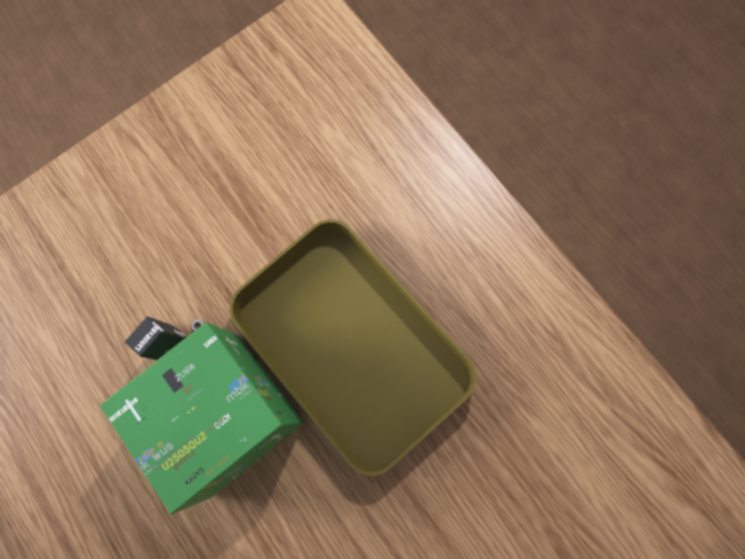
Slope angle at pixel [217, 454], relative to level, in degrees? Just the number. 0
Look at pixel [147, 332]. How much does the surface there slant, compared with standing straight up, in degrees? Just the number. 90
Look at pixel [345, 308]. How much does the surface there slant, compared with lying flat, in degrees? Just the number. 0
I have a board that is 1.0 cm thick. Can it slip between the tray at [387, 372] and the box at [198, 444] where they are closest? no
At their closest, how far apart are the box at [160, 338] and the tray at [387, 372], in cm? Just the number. 4.6
